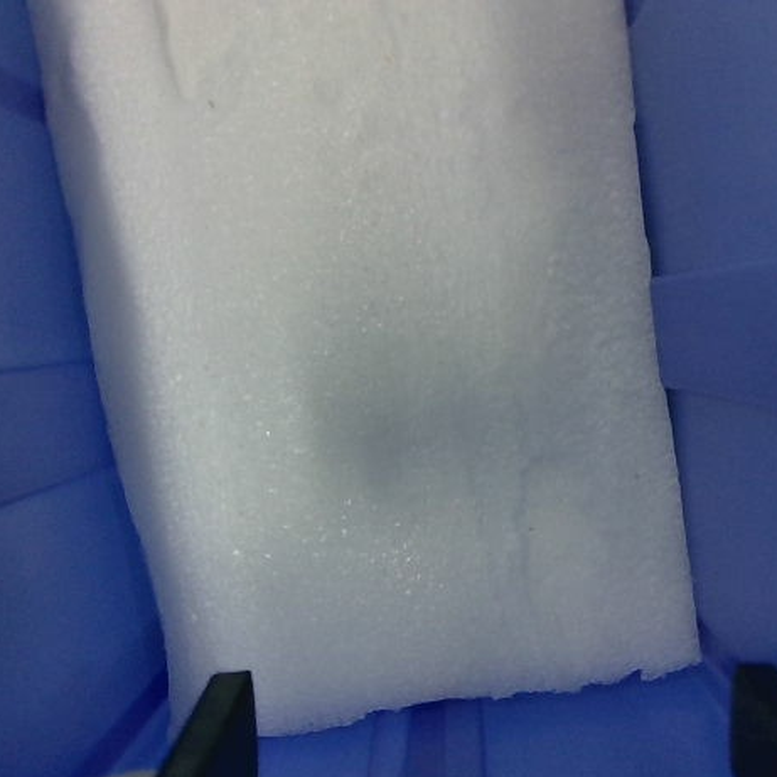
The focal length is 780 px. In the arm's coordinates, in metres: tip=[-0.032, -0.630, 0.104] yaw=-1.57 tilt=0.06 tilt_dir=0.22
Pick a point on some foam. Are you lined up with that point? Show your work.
Foam: pixel (359, 214)
Where the gripper would land: (472, 583)
Offset right in the picture ≈ -0.032 m
Offset up in the picture ≈ 0.111 m
Picture right, in the arm's axes = (cos(yaw), sin(yaw)) = (cos(-1.57), sin(-1.57)) = (0.001, -1.000)
Picture up, in the arm's axes = (-sin(yaw), cos(yaw)) = (1.000, 0.001)
Move = offset right × picture right + offset up × picture up = -0.032 × (0.001, -1.000) + 0.111 × (1.000, 0.001) = (0.111, 0.032) m
Goal = tip + move = (-0.032, -0.630) + (0.111, 0.032) = (0.079, -0.598) m
Length of the move = √(0.111² + 0.032²) = 0.116 m
Lined up (within 0.02 m)? 0.116 ≥ 0.02, so no
